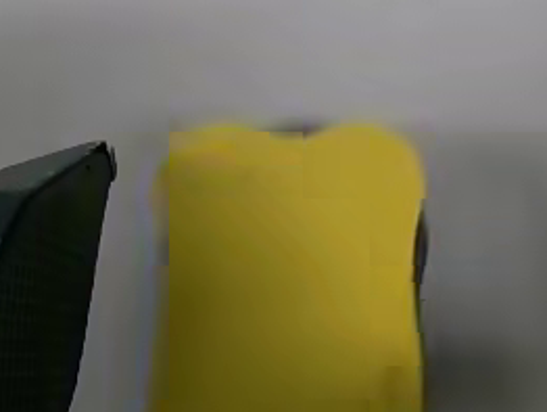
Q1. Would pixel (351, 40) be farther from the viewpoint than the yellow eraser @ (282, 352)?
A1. yes

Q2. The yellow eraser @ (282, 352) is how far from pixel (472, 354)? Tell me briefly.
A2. 0.029 m

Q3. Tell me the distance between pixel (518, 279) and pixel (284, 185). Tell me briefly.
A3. Close to 0.036 m.

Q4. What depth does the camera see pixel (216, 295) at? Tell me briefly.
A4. 0.102 m, roughly.

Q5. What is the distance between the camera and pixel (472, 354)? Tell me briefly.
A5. Roughly 0.113 m from the viewpoint.

